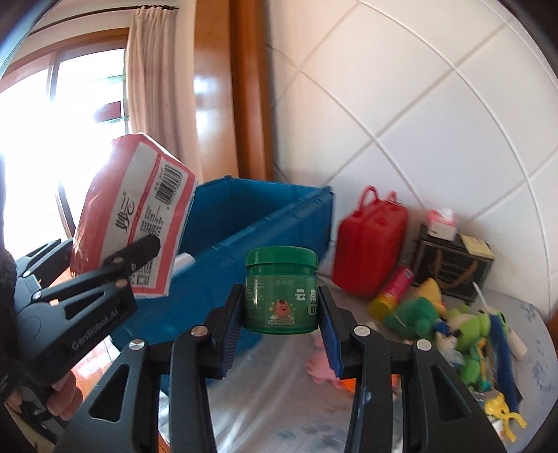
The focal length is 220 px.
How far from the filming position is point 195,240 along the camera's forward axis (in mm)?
669

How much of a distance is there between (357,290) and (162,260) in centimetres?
50.8

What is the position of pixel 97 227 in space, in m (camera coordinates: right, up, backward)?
(-0.129, 0.006, -0.111)

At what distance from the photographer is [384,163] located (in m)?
0.646

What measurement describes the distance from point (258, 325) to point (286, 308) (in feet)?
0.051

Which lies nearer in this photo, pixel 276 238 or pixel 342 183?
pixel 276 238

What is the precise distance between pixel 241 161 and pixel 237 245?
0.689 metres

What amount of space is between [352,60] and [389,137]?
31.6 cm

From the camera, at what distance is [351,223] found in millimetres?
512

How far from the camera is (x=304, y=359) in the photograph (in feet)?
1.378

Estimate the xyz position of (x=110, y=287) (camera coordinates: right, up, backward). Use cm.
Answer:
(-9.0, -2.8, -8.7)

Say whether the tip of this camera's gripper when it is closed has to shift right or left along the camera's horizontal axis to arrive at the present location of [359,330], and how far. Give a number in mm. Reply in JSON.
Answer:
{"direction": "right", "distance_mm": 30}

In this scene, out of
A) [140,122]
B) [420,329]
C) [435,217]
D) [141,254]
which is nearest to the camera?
[141,254]

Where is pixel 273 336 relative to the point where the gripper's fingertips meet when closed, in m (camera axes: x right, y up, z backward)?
(-0.013, -0.209, -0.354)

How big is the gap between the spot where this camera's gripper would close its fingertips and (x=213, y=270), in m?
0.166

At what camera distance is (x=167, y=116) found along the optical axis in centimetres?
128.3

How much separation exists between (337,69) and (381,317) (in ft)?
2.715

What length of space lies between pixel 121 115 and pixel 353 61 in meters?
1.582

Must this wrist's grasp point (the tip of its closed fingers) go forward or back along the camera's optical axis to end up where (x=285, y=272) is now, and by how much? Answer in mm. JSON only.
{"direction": "back", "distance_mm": 26}

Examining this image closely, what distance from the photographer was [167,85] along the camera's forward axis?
1160 mm

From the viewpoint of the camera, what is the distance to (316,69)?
629 millimetres

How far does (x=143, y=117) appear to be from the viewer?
1.049m

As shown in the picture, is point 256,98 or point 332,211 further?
point 256,98

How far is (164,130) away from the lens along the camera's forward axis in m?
1.312

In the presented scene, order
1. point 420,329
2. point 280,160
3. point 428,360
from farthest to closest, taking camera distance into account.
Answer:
point 280,160, point 420,329, point 428,360

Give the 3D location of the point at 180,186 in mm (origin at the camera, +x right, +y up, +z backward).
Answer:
(-88, 44, -173)

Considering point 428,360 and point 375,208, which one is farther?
point 375,208
